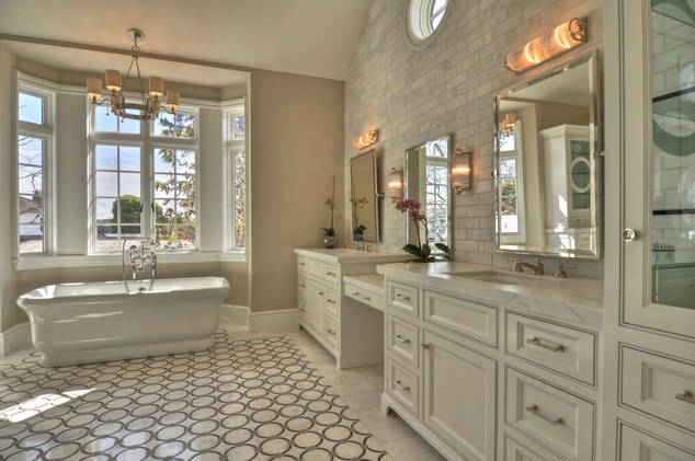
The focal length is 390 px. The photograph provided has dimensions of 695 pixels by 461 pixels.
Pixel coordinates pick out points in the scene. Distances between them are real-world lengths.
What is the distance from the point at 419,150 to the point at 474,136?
2.20ft

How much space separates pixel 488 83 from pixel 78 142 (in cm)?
450

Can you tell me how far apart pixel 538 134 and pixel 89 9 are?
159 inches

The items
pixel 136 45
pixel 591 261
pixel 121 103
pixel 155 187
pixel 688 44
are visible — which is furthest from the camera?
pixel 155 187

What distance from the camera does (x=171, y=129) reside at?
4980 millimetres

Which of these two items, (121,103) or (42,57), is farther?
(42,57)

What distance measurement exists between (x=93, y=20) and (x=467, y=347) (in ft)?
14.3

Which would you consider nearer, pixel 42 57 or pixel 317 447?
pixel 317 447

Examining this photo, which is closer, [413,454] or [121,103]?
[413,454]

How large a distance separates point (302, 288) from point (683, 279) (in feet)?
12.4

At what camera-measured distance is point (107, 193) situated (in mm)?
4707

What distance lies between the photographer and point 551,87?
6.76ft

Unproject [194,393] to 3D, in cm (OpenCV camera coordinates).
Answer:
(-114, 121, 290)

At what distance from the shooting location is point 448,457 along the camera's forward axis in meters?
1.90

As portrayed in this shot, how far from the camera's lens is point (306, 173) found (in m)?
4.75

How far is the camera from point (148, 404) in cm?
272

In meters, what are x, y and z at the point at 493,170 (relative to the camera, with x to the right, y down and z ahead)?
(0.92, -0.38, 2.46)

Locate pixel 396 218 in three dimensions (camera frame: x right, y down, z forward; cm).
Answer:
(46, -11, 369)

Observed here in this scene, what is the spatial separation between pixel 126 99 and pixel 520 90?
14.8 ft

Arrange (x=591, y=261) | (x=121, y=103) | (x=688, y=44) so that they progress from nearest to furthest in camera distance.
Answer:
(x=688, y=44)
(x=591, y=261)
(x=121, y=103)

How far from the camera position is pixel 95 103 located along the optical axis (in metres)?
3.40

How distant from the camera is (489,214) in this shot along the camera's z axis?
99.6 inches

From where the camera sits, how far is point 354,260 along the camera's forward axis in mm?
3377
